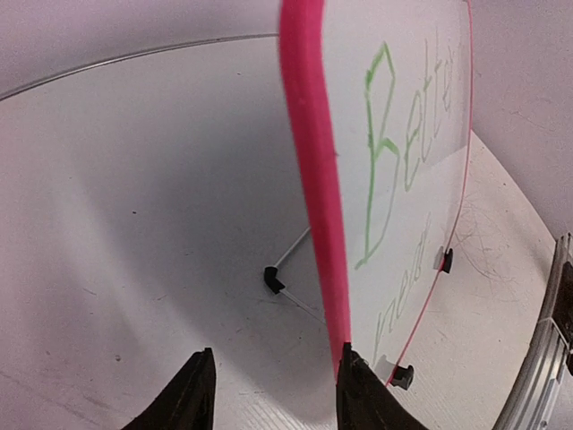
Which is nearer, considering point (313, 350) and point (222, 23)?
point (313, 350)

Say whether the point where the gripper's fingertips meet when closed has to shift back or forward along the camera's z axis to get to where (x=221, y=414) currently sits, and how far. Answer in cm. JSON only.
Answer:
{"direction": "forward", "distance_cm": 10.8}

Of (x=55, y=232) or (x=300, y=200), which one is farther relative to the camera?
(x=300, y=200)

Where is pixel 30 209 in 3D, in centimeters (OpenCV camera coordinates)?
(-24.5, 0.0, 23.2)

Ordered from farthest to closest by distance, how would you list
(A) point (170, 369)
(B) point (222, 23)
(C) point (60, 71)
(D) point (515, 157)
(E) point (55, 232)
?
(D) point (515, 157)
(B) point (222, 23)
(C) point (60, 71)
(E) point (55, 232)
(A) point (170, 369)

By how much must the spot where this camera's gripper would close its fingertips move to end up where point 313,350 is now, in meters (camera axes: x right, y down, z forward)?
(0.031, 0.074, 0.158)

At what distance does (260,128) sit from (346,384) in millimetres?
337

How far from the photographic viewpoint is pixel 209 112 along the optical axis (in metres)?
0.36

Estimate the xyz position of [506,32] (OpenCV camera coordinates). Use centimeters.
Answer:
(50.1, -38.9, 46.2)

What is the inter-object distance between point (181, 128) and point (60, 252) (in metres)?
0.19

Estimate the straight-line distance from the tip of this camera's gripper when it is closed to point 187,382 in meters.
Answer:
0.03

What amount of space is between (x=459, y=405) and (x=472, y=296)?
0.14m

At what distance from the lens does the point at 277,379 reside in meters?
0.23

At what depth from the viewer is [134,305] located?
0.23 meters

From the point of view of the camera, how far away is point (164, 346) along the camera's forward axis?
217 mm

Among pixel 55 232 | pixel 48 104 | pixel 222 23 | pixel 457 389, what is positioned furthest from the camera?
pixel 222 23

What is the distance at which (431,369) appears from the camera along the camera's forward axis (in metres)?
0.27

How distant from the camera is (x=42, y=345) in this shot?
18.2 centimetres

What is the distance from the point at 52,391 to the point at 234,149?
30.8cm

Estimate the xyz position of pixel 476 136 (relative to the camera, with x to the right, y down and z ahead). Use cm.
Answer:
(45.7, -16.9, 59.0)

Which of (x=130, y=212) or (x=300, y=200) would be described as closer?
(x=130, y=212)

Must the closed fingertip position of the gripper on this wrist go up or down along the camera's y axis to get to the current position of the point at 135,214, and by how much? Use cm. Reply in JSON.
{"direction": "up", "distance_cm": 4.7}

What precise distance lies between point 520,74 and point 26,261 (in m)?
0.87

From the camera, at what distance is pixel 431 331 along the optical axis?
29.4cm

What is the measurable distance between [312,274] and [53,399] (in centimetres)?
26.3

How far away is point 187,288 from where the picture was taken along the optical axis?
0.814 ft

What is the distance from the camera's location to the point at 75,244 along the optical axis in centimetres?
23.4
